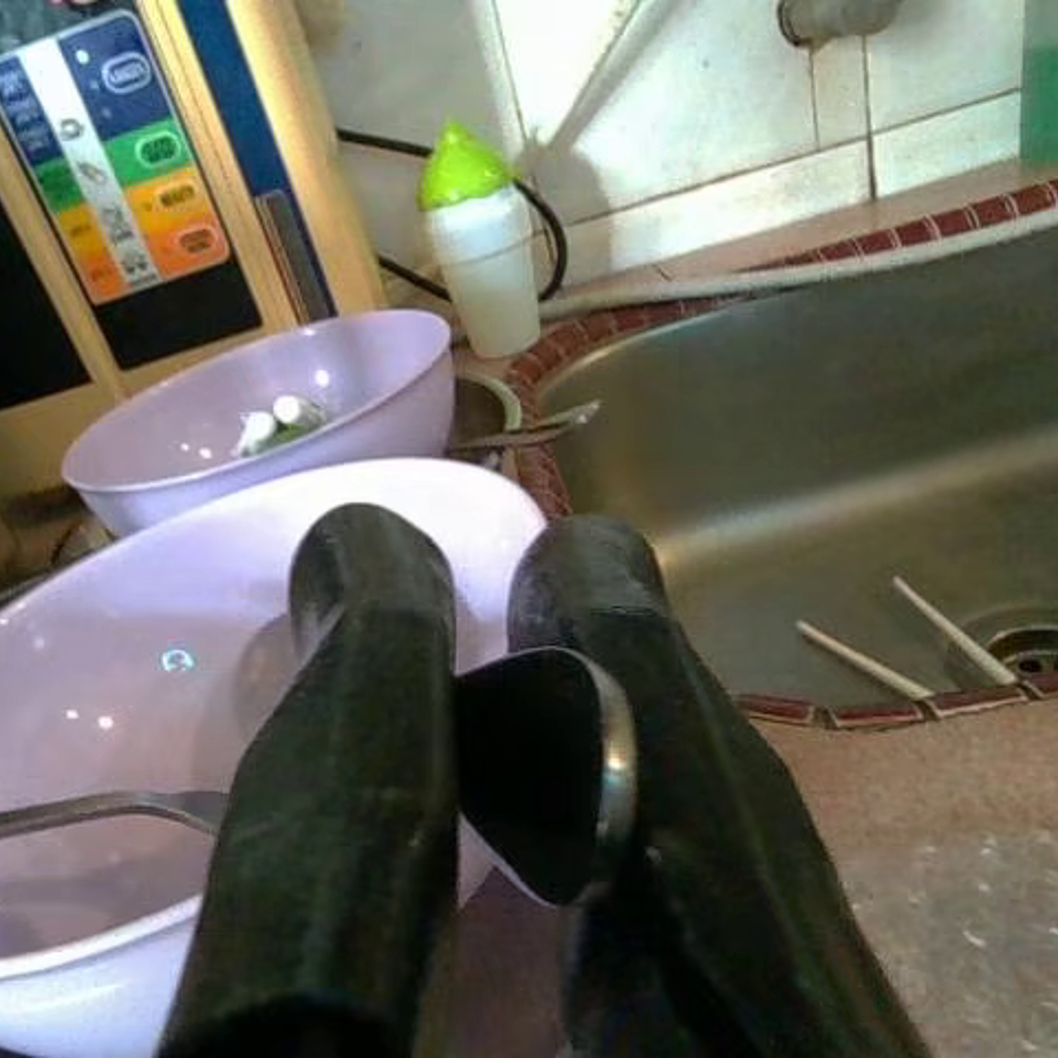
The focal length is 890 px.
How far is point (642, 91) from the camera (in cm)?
49.6
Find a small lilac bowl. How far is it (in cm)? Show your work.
Position in the image: (157, 457)
Opposite edges: (63, 469), (452, 369)
Size in pixels = √((452 - 63)² + (469 - 369)²) = 402 px
True size ≈ 13.6 cm
Depth = focal length · true size / size in pixels = 890 · 13.6 / 402 = 30.1 cm
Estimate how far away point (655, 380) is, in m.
0.472
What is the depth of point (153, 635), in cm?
22.5
